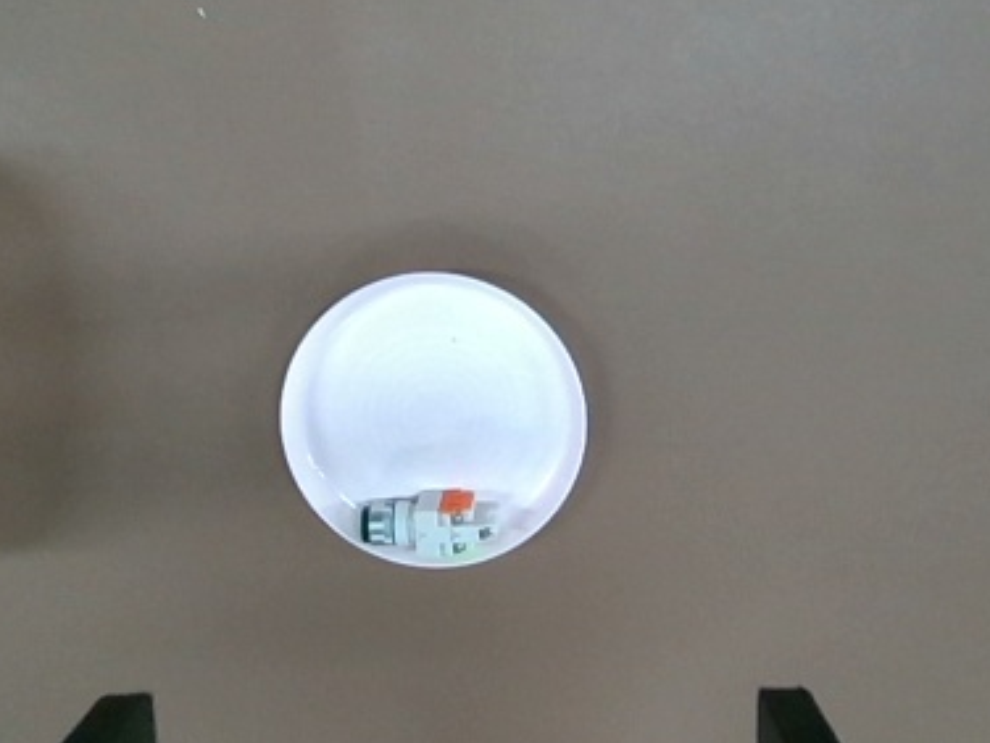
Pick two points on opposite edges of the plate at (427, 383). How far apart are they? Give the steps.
Real size ≈ 18.4 cm
Edge pixels: (283, 418), (585, 418)
Size in the image = 585 − 283 = 302 px
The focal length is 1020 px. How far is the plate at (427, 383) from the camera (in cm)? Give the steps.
Depth = focal length × real size ÷ size in the image = 1020 × 18.4 ÷ 302 = 62.1 cm
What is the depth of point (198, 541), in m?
0.654
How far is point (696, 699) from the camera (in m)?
0.664
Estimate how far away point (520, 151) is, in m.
0.598
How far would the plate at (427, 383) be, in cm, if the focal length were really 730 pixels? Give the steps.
Depth = focal length × real size ÷ size in the image = 730 × 18.4 ÷ 302 = 44.5 cm
